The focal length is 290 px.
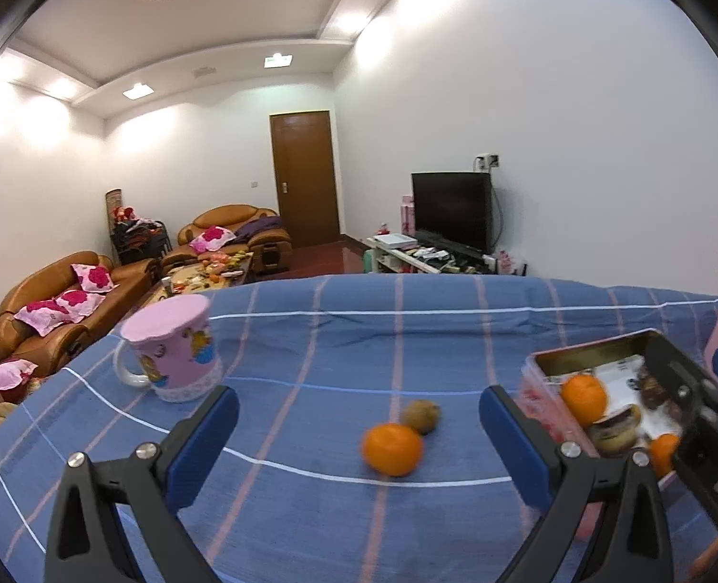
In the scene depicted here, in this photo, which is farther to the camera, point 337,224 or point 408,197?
point 337,224

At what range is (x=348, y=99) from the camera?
3221 mm

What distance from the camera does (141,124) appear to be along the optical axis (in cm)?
283.9

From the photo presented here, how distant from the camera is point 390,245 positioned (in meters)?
2.066

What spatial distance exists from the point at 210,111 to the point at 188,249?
83.14 inches

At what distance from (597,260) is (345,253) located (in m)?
3.177

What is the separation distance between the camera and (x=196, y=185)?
11.373 feet

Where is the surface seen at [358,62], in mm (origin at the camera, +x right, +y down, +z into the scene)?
(-5, -2743, 2700)

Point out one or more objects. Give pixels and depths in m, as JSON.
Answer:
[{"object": "blue tablecloth", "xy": [319, 342], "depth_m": 0.303}, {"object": "pink mug", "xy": [173, 356], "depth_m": 0.222}, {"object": "kiwi", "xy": [421, 417], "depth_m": 0.191}, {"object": "loose orange", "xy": [393, 449], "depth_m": 0.159}]

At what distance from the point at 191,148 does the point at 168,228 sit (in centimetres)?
119.4

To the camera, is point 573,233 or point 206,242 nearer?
point 573,233

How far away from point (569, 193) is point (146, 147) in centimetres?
475.8

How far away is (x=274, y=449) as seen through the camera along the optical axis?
186 mm

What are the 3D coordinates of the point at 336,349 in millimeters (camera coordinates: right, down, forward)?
(-23, 59, 294)

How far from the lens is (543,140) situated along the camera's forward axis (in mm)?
1050

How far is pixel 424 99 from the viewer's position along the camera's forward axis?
72.37 inches

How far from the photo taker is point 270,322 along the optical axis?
1.074ft

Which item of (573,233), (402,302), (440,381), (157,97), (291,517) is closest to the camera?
(291,517)
